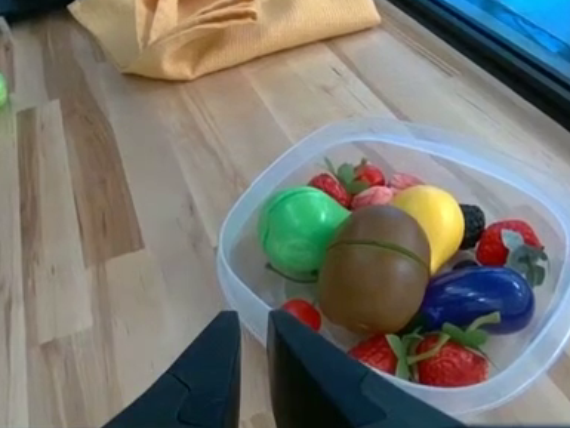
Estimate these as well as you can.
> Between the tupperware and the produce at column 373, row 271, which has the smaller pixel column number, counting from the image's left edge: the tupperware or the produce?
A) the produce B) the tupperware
A
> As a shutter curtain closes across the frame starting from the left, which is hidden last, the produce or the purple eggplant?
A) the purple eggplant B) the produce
A
